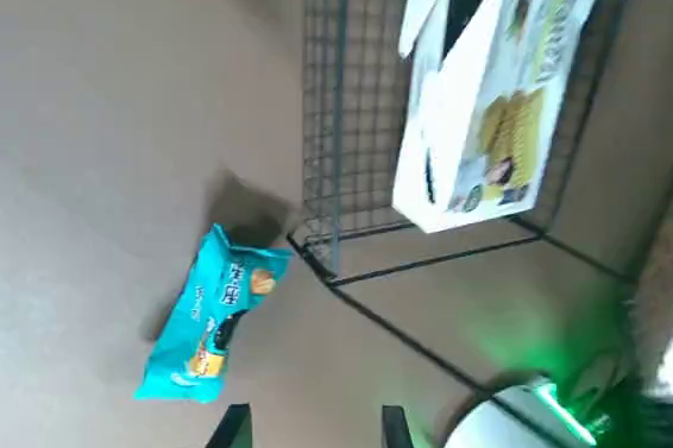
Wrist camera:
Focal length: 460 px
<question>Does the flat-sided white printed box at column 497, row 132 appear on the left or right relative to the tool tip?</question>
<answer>right</answer>
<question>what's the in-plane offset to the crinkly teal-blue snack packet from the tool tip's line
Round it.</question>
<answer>left by 7 cm / up by 1 cm</answer>
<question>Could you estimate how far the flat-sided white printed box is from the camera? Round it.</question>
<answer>about 27 cm</answer>
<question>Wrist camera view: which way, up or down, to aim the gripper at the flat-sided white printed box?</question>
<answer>up</answer>
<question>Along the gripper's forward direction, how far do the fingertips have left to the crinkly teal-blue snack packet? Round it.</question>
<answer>about 11 cm</answer>
